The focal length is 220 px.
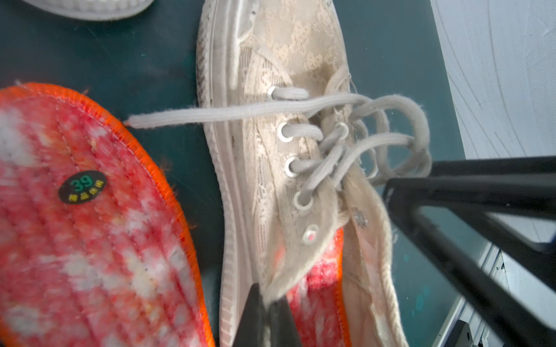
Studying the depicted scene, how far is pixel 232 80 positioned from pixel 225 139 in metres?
0.026

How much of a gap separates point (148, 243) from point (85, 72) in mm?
81

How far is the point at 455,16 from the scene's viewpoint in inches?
13.93

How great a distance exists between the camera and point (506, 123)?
35.6cm

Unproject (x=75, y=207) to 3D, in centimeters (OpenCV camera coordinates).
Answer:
(-8.8, 1.4, 9.0)

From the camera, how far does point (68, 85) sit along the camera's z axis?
0.313ft

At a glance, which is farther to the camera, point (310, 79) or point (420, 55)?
point (420, 55)

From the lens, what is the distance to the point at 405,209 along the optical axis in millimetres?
94

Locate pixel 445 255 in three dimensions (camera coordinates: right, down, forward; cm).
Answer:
(6.2, 2.9, 8.5)

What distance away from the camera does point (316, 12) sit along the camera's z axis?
130 mm

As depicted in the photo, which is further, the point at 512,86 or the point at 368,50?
the point at 512,86

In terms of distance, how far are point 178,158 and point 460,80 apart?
1.500ft

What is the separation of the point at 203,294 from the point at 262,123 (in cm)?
9.8

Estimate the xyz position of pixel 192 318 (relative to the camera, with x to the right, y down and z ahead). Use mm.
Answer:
(-45, 72, 112)

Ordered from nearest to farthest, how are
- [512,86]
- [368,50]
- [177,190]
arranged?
1. [177,190]
2. [368,50]
3. [512,86]

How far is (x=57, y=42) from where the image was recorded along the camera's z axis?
0.094m

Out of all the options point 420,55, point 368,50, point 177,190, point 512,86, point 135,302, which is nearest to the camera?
point 135,302

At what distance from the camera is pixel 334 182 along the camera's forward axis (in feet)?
0.321

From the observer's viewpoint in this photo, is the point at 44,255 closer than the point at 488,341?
Yes

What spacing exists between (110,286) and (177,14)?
138 mm

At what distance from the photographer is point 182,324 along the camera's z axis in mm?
109

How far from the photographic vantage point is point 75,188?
0.091 meters

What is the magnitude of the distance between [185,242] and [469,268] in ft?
0.398
